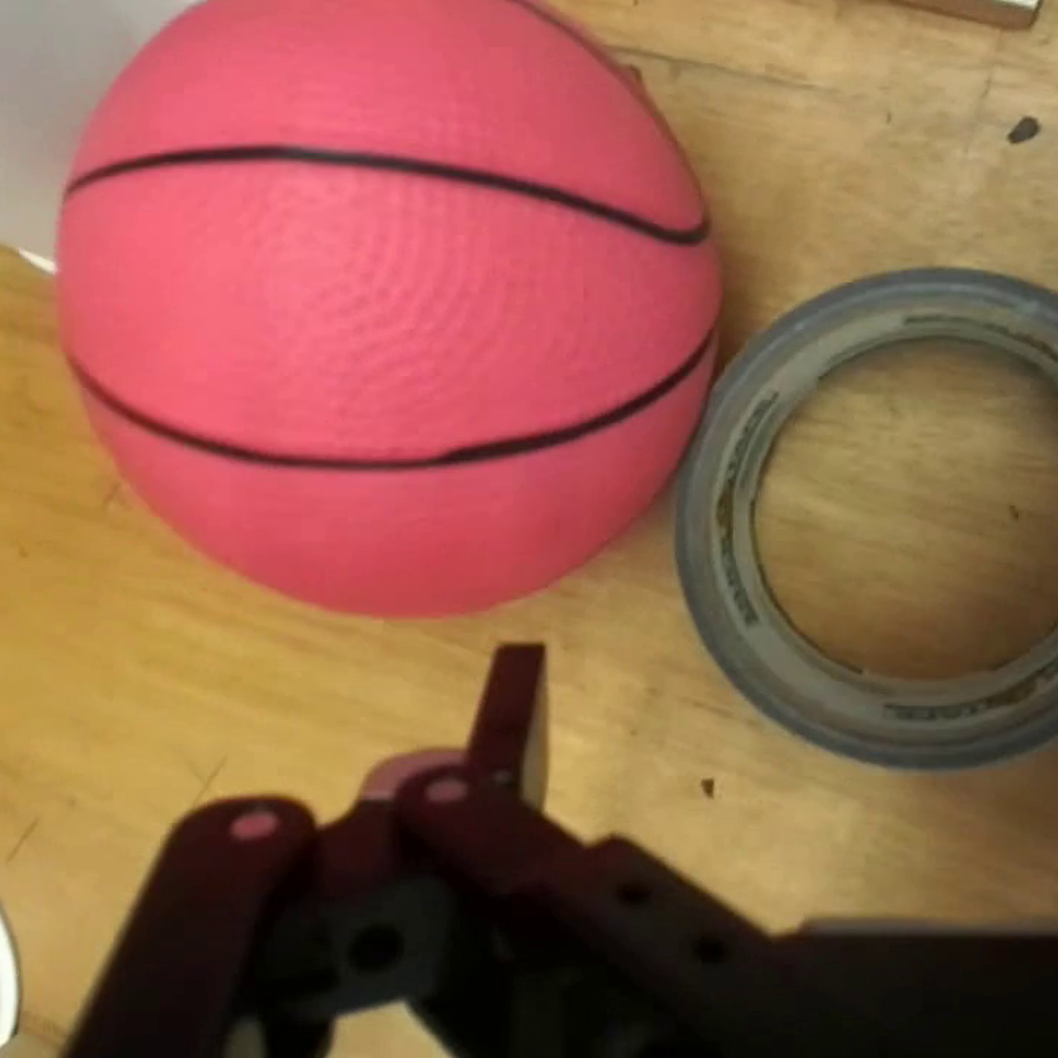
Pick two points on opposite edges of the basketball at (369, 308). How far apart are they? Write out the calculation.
Physical size: about 11.1 cm
Edges: (58, 308), (717, 308)
Size in the image = 717 - 58 = 659 px
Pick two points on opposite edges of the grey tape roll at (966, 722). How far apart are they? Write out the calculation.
Physical size: about 10.3 cm
Edges: (855, 757), (1014, 279)
Size in the image = sqrt((1014 - 855)^2 + (757 - 279)^2) = 504 px
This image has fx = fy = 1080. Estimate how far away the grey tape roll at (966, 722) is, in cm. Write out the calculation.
Depth = focal length * physical size / size in the image = 1080 * 10.3 / 504 = 22.1 cm
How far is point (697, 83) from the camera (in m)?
0.246
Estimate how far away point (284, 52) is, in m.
0.157
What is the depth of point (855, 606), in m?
0.245
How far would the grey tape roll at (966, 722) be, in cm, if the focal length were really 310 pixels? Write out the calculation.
Depth = focal length * physical size / size in the image = 310 * 10.3 / 504 = 6.3 cm
